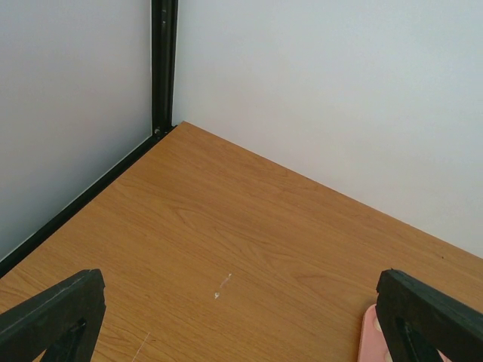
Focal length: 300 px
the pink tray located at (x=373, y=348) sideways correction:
0.16 meters to the right
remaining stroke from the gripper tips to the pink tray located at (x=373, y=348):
0.17 meters
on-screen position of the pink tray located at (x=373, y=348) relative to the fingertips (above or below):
below
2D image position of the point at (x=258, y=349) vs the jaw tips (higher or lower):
lower
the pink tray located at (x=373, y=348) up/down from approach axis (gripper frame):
0.27 meters down
